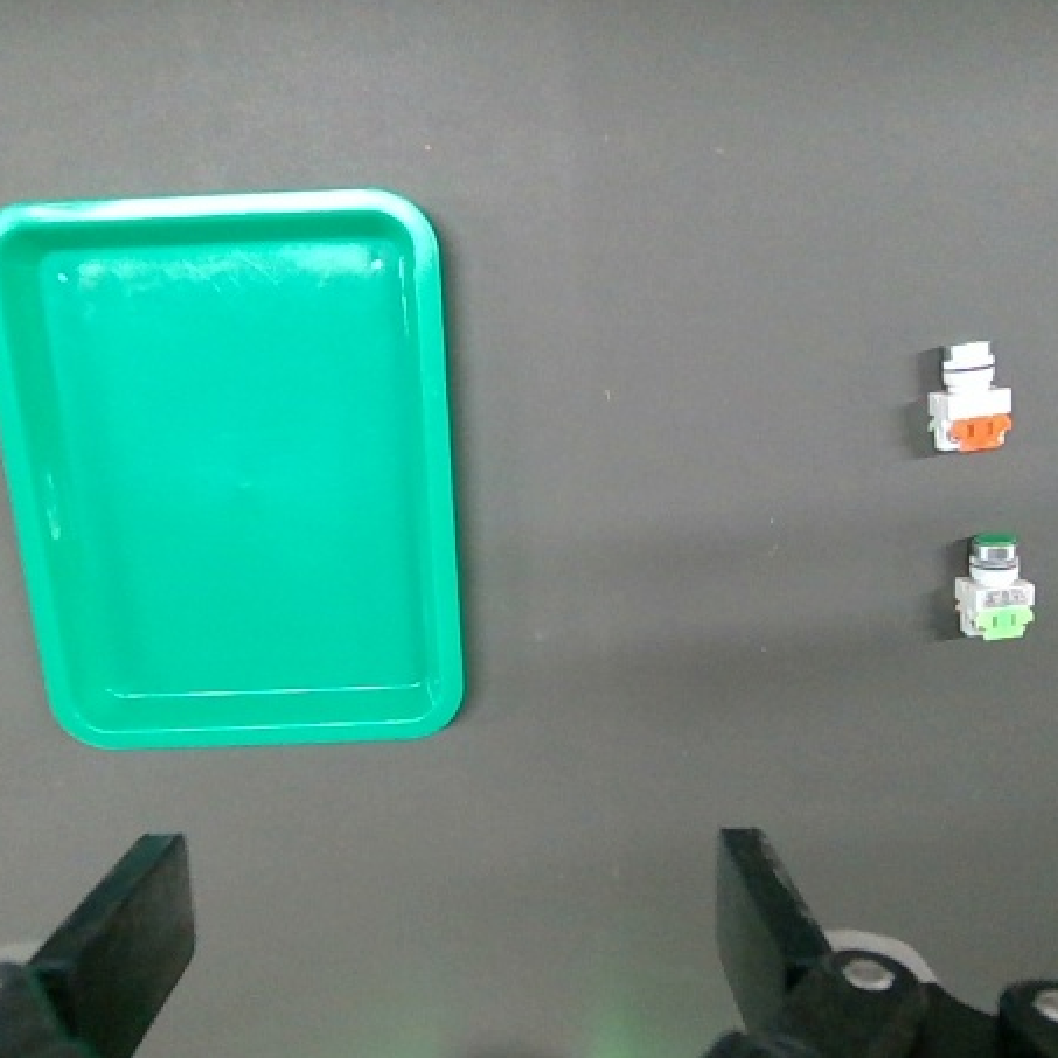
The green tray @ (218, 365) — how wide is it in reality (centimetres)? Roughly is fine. 26
